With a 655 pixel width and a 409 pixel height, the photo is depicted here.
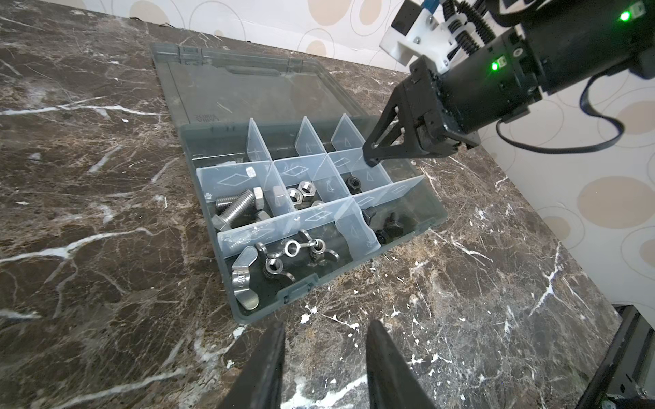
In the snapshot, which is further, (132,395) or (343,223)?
(343,223)

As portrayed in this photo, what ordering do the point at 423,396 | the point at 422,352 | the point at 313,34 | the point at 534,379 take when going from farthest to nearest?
the point at 313,34 > the point at 534,379 > the point at 422,352 > the point at 423,396

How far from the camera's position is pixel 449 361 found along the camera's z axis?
0.878 ft

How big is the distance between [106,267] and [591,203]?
846mm

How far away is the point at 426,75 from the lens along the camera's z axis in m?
0.19

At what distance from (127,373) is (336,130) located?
0.34 m

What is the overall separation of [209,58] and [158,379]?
0.42 m

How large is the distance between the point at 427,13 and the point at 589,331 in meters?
0.54

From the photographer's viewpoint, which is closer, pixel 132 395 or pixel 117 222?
pixel 132 395

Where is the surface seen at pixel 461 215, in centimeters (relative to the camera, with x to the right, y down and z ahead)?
(25.3, 2.1, 42.3)

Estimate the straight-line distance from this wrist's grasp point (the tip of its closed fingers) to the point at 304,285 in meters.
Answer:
0.11

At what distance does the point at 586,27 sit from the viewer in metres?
0.14

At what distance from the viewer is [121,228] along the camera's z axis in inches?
8.46

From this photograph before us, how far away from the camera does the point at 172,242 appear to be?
0.22m

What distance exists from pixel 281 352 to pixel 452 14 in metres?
0.28

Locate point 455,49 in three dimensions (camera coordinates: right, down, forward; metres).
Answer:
(0.127, -0.139, 0.222)

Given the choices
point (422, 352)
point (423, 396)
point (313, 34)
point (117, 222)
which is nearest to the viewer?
point (423, 396)

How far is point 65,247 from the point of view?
193mm

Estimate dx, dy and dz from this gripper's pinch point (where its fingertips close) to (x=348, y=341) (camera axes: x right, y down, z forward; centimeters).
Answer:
(2.5, 8.4, 14.3)

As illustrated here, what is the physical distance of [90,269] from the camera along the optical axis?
0.19 meters

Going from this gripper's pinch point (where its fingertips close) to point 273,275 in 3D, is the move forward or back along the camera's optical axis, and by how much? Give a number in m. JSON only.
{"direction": "forward", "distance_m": 0.134}

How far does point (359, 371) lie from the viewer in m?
0.23

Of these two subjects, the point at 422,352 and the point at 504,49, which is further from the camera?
the point at 422,352

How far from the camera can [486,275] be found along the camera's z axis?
1.197 feet

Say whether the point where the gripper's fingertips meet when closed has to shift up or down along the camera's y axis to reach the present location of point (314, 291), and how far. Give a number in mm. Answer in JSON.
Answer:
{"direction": "down", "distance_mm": 40}

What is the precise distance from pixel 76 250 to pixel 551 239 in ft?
2.52

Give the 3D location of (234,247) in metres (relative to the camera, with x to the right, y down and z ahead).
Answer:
(-0.085, 0.039, 0.218)
